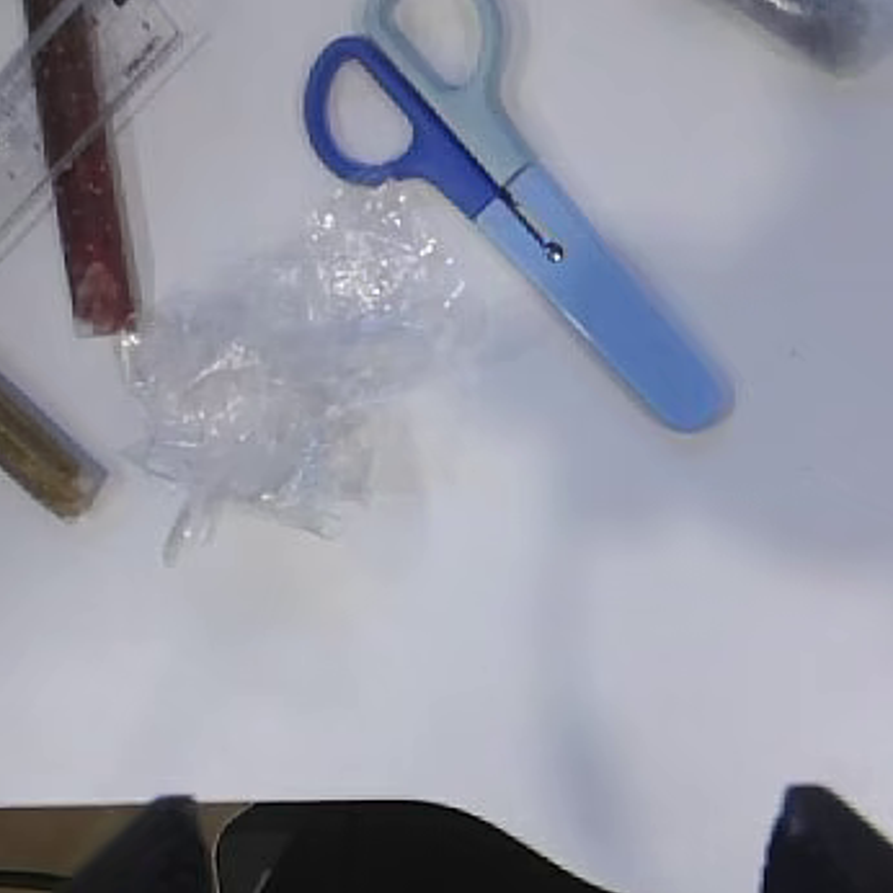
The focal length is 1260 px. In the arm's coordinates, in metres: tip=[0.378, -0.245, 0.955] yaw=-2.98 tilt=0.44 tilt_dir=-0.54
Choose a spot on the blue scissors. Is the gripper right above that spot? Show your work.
Blue scissors: pixel (471, 150)
Spot straight below the gripper: (720, 565)
Offset right in the image ≈ -0.058 m
Offset up in the image ≈ 0.091 m
Image right, in the arm's axes = (cos(yaw), sin(yaw)) = (cos(-2.98), sin(-2.98)) = (-0.987, -0.161)
Image up, in the arm's axes = (-sin(yaw), cos(yaw)) = (0.161, -0.987)
Move = offset right * image right + offset up * image up = -0.058 * (-0.987, -0.161) + 0.091 * (0.161, -0.987) = (0.072, -0.080) m
Target = tip + move = (0.378, -0.245) + (0.072, -0.080) = (0.450, -0.325) m
Distance to move = sqrt(0.072^2 + (-0.080)^2) = 0.108 m
Lined up (within 0.02 m)? 0.108 >= 0.02, so no
